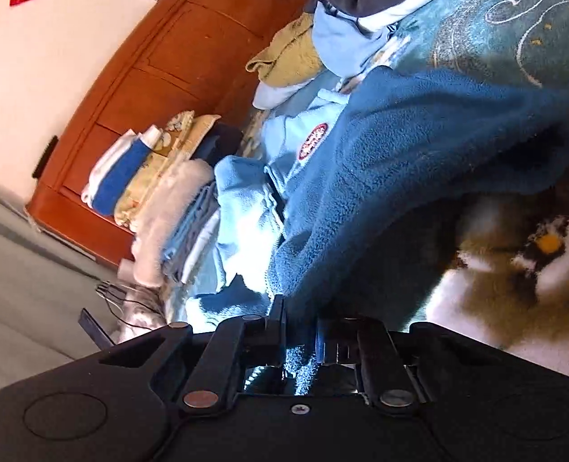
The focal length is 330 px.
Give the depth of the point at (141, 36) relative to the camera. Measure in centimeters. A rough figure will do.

111cm

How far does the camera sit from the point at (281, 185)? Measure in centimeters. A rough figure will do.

43cm

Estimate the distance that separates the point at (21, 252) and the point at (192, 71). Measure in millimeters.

1009mm

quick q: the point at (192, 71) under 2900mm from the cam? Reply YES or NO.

YES

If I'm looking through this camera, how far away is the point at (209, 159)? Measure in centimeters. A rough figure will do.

97cm

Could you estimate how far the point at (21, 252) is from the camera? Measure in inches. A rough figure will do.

41in

